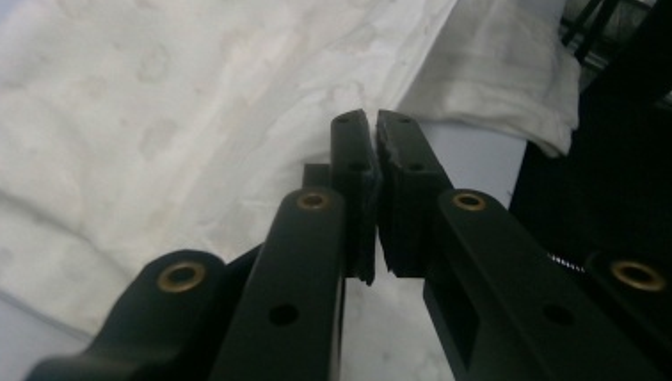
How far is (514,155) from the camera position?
0.697 feet

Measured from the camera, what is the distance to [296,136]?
0.139 meters

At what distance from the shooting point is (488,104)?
20.7 centimetres

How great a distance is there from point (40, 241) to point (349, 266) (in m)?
0.134

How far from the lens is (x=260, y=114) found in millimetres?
167

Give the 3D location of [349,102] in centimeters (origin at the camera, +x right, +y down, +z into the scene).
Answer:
(0.5, -3.2, 14.1)

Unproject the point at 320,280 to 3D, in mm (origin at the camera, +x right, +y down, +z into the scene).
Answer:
(-2, 14, 60)

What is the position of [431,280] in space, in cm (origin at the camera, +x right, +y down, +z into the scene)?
(2.1, 2.0, 8.6)

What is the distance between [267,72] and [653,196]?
0.235 m

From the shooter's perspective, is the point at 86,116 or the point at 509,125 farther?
the point at 509,125

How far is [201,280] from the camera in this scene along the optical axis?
0.063 metres

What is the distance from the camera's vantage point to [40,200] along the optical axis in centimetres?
15.7

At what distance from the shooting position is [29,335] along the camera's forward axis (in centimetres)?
14.4

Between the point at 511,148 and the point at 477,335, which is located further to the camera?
the point at 511,148

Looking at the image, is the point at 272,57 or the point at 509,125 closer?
the point at 272,57

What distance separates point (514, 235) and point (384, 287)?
10.9 centimetres

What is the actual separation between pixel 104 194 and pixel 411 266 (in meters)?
0.137

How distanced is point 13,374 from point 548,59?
30.6 cm

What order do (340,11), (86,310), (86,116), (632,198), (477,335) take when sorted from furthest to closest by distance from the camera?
(632,198), (340,11), (86,116), (86,310), (477,335)

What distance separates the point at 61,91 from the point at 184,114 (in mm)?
53

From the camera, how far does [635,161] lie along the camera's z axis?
23.5 centimetres

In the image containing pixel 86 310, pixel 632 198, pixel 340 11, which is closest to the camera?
pixel 86 310

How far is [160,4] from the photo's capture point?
0.646 feet
